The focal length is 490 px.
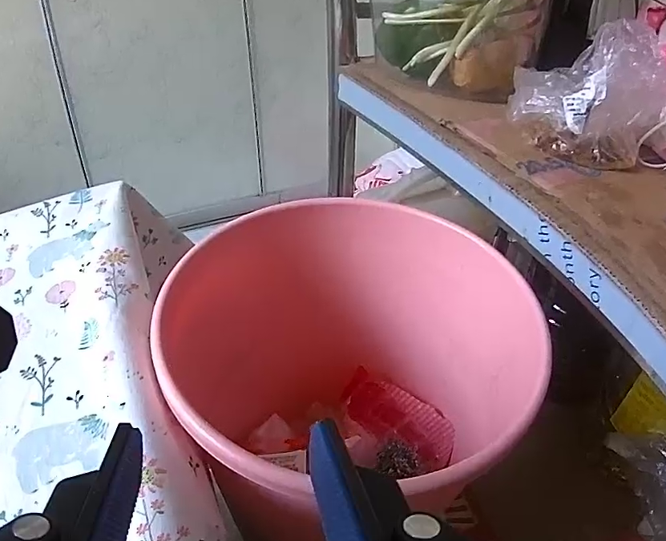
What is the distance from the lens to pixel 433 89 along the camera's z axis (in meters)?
0.478

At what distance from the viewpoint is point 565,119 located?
13.24 inches

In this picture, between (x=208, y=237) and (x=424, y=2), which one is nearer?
(x=208, y=237)

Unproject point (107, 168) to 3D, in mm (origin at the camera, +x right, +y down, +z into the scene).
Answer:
(-476, -229, 973)

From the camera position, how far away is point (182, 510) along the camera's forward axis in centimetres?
17.5

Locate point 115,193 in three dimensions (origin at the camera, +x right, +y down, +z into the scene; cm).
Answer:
(-16.9, -6.3, 36.0)

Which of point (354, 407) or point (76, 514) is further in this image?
point (354, 407)

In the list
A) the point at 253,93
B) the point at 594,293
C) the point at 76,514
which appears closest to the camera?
the point at 76,514

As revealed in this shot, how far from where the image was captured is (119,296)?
0.894 ft

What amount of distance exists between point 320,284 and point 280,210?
0.067m

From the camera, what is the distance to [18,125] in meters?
0.824

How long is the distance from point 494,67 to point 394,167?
54.1cm

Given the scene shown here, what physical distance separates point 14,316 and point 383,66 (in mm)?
441

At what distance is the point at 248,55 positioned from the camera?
966 millimetres

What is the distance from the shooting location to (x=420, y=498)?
0.628 feet

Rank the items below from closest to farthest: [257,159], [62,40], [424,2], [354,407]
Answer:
[354,407] < [424,2] < [62,40] < [257,159]

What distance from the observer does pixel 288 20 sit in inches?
37.58

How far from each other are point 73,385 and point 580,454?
2.089 feet

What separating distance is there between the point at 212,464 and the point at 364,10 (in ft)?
1.775

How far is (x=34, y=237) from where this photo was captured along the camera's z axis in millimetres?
324

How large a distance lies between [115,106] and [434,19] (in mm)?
718

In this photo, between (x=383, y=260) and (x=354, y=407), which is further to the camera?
(x=354, y=407)

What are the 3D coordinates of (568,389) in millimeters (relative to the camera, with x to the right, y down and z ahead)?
(350, 160, 647)
